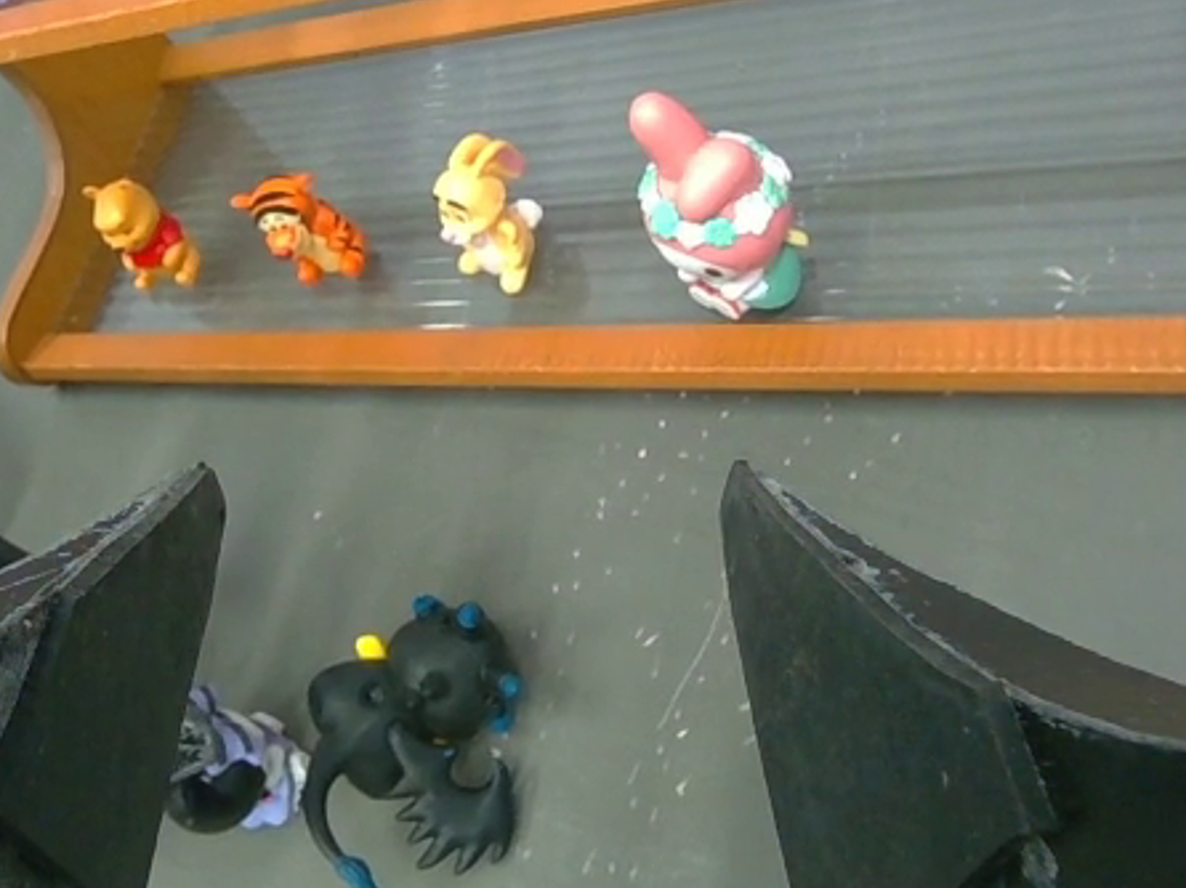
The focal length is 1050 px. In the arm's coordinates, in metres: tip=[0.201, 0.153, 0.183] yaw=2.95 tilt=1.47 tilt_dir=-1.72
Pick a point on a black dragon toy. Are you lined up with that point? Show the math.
Black dragon toy: pixel (400, 711)
Where the gripper would land if lowered vertically: (738, 751)
Error right in the picture ≈ -0.088 m
Error up in the picture ≈ 0.012 m
Picture right, in the arm's axes = (cos(yaw), sin(yaw)) = (cos(2.95), sin(2.95)) = (-0.982, 0.190)
Picture up, in the arm's axes = (-sin(yaw), cos(yaw)) = (-0.190, -0.982)
Move = error right * picture right + error up * picture up = -0.088 * (-0.982, 0.190) + 0.012 * (-0.190, -0.982) = (0.084, -0.029) m
Goal = tip + move = (0.201, 0.153) + (0.084, -0.029) = (0.285, 0.124) m
Distance to move = sqrt(0.084^2 + (-0.029)^2) = 0.089 m
Lined up (within 0.02 m)? 0.089 >= 0.02, so no
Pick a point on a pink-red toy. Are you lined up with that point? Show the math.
Pink-red toy: pixel (713, 187)
Where the gripper would land if lowered vertically: (738, 751)
Error right in the picture ≈ 0.027 m (measured parallel to the ground, though from here the point appears left of the landing spot)
Error up in the picture ≈ 0.127 m
Picture right, in the arm's axes = (cos(yaw), sin(yaw)) = (cos(2.95), sin(2.95)) = (-0.982, 0.190)
Picture up, in the arm's axes = (-sin(yaw), cos(yaw)) = (-0.190, -0.982)
Move = error right * picture right + error up * picture up = 0.027 * (-0.982, 0.190) + 0.127 * (-0.190, -0.982) = (-0.051, -0.120) m
Goal = tip + move = (0.201, 0.153) + (-0.051, -0.120) = (0.150, 0.033) m
Distance to move = sqrt((-0.051)^2 + (-0.120)^2) = 0.130 m
Lined up (within 0.02 m)? 0.130 >= 0.02, so no
